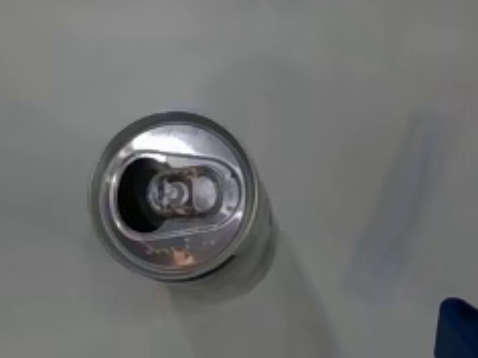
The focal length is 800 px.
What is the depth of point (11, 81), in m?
0.38
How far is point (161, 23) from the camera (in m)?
0.37
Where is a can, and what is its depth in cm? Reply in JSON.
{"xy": [171, 197], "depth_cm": 24.0}
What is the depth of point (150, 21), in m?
0.37
